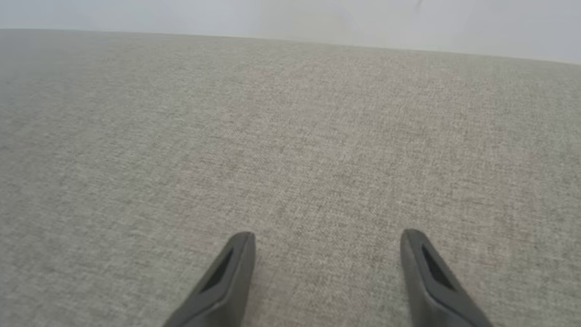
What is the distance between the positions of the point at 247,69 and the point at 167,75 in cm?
4.5

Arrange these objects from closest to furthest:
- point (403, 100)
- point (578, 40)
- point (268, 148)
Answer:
1. point (268, 148)
2. point (403, 100)
3. point (578, 40)

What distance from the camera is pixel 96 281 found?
11.1 centimetres

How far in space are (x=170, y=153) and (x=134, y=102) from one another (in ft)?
0.186

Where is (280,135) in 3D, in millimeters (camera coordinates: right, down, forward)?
(-4, -12, 164)

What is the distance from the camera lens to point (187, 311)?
0.261 ft

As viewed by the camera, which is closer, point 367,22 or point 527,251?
point 527,251

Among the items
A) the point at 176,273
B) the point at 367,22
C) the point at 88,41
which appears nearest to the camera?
the point at 176,273

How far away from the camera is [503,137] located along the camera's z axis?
0.478ft

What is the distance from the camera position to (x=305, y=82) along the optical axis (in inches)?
8.15

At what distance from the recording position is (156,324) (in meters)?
0.095

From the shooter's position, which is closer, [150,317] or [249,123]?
[150,317]

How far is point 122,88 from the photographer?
220mm

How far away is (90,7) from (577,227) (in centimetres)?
66.0

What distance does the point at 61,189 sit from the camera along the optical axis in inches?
5.89

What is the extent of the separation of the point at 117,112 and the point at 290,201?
0.372ft

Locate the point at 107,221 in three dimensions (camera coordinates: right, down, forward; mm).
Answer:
(-61, 20, 131)

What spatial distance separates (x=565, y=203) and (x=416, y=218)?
51 millimetres

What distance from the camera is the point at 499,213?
0.363ft

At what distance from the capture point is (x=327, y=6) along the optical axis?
1.472 ft

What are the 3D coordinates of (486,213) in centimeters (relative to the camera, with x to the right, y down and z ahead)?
(6.3, 1.5, 11.1)

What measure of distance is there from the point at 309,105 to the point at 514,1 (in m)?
0.303
